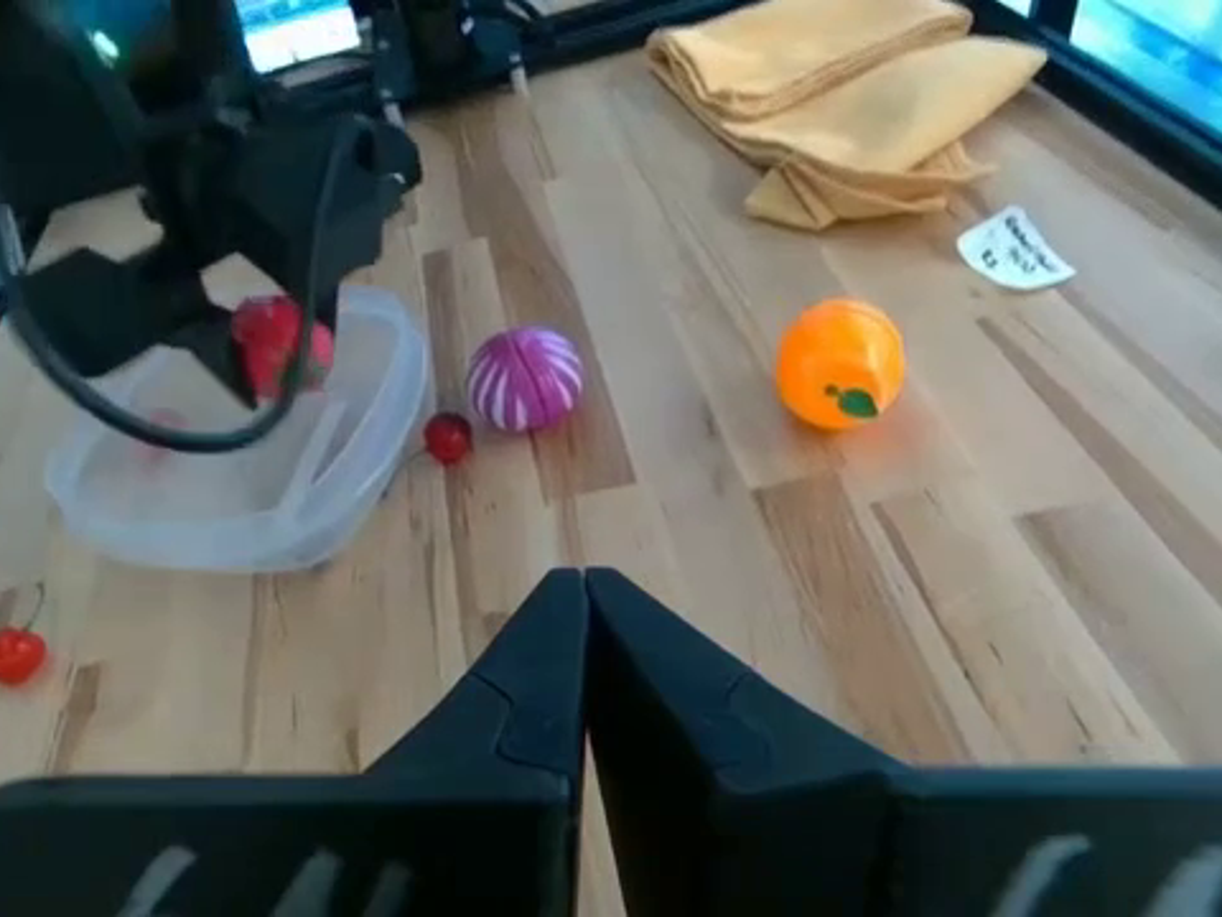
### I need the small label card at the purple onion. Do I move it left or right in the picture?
left

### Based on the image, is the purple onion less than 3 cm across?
nope

